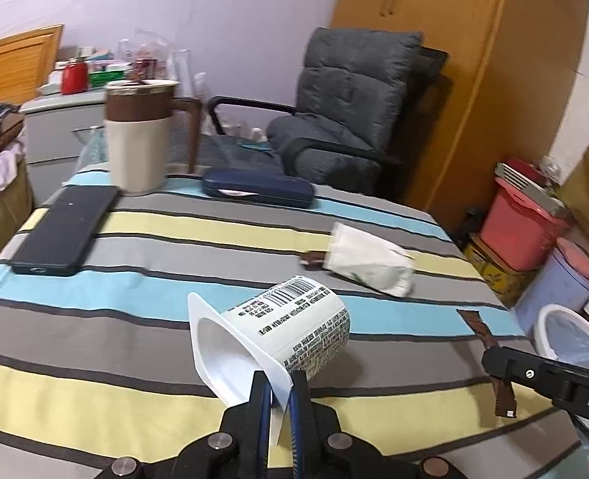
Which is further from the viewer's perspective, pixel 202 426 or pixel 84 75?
pixel 84 75

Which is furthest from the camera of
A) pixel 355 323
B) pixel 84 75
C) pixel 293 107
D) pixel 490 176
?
pixel 293 107

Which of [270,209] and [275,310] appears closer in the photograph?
[275,310]

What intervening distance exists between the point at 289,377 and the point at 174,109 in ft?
1.066

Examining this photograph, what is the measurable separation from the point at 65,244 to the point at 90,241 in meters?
0.025

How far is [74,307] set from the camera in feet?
0.598

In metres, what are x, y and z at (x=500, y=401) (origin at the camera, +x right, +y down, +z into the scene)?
(0.138, 0.098, 0.151)

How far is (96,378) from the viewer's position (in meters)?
0.144

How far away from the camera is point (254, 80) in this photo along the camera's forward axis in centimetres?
115.8

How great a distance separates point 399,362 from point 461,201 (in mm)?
723

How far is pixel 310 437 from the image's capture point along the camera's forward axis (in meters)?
0.074

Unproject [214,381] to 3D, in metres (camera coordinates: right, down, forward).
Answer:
(-0.041, 0.072, 0.143)

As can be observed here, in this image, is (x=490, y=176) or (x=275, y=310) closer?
(x=275, y=310)

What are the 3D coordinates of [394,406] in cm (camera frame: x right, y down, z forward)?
(7.1, 11.2, 18.5)

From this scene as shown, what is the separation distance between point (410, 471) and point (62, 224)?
0.337 m

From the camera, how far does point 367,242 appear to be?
0.954ft

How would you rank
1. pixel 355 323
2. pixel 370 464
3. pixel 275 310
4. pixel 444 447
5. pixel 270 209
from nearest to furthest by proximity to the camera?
pixel 370 464 → pixel 275 310 → pixel 444 447 → pixel 355 323 → pixel 270 209

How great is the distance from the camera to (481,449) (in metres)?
0.160

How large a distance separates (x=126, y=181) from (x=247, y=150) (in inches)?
17.42

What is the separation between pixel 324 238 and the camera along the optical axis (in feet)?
1.175

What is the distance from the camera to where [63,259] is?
0.212 meters

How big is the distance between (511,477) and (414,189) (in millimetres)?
729

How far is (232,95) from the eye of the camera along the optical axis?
1150 millimetres
